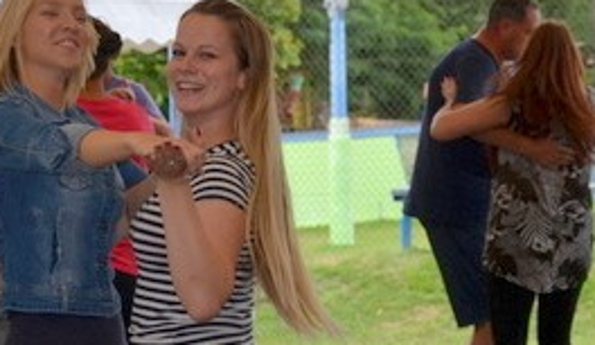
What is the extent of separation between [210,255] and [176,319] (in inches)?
7.8

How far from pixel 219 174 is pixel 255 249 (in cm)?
22

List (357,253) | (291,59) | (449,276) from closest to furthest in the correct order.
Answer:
(449,276) → (357,253) → (291,59)

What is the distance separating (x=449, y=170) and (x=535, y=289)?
0.69 meters

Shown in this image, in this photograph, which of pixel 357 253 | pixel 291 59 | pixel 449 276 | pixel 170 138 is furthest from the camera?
pixel 291 59

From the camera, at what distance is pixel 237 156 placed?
476 cm

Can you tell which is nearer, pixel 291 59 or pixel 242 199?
pixel 242 199

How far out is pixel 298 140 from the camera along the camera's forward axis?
23.9 m

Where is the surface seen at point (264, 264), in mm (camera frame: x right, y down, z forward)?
(-64, 181, 4837)

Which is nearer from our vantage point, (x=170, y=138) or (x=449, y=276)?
(x=170, y=138)

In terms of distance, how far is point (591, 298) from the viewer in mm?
20514

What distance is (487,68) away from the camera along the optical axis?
996 cm

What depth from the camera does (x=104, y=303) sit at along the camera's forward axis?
5110 mm

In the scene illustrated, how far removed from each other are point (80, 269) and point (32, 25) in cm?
56

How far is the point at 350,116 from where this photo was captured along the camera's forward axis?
82.5 feet

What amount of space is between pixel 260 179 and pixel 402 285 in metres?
14.9

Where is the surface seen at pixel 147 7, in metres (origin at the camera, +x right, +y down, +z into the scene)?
(-0.94, -1.03, 15.51)

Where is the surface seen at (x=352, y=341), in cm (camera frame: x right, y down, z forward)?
(39, 120, 1754)

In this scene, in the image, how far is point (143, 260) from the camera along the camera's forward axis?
15.7ft

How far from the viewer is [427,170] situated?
33.2 ft

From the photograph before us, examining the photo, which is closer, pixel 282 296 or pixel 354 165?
pixel 282 296

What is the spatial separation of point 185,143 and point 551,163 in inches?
209

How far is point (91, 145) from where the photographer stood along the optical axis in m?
4.84
